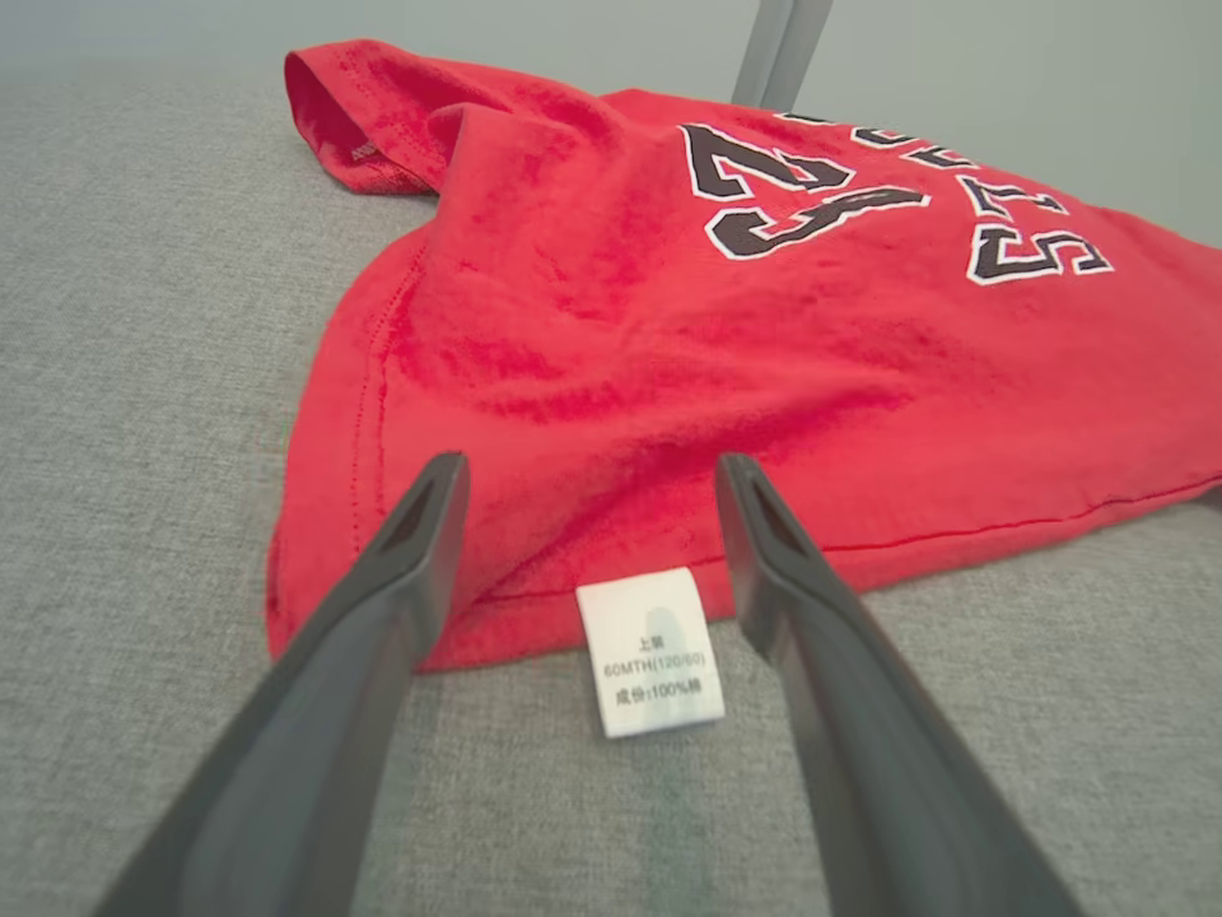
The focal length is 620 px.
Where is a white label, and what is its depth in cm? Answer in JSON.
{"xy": [649, 656], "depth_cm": 12.6}
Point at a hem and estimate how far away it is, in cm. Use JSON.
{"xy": [522, 625], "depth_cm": 13.2}
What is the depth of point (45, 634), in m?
0.118
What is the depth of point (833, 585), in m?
0.077
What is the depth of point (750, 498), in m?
0.092
